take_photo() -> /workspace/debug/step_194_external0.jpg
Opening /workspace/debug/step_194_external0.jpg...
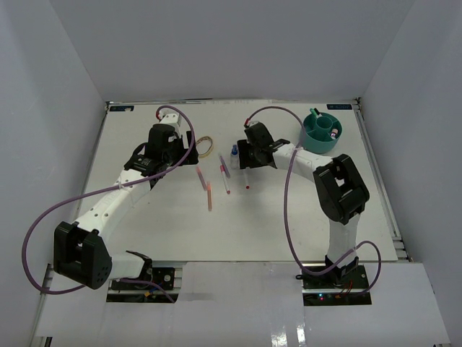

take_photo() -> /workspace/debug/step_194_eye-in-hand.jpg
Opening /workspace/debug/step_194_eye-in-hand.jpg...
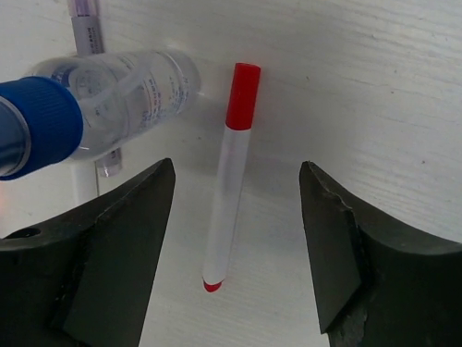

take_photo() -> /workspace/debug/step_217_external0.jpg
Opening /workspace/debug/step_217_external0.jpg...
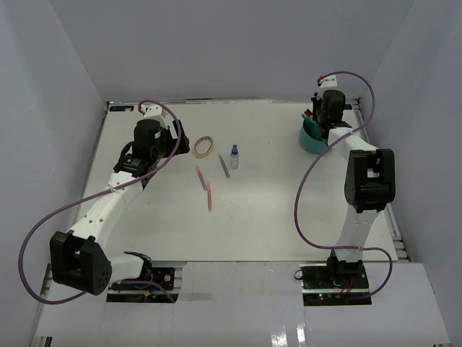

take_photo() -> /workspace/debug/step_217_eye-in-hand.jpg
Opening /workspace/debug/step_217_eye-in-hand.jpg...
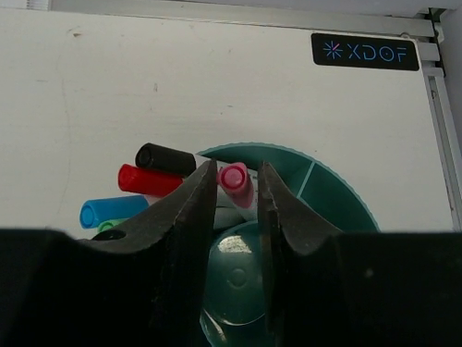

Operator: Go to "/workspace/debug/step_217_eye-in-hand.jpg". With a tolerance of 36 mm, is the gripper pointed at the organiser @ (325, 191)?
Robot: Nope
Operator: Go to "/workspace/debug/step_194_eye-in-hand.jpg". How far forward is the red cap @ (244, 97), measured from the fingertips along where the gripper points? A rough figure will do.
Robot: About 39 mm, forward only.
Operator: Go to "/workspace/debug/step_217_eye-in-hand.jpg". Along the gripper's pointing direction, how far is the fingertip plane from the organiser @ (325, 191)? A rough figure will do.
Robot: It's 28 mm.
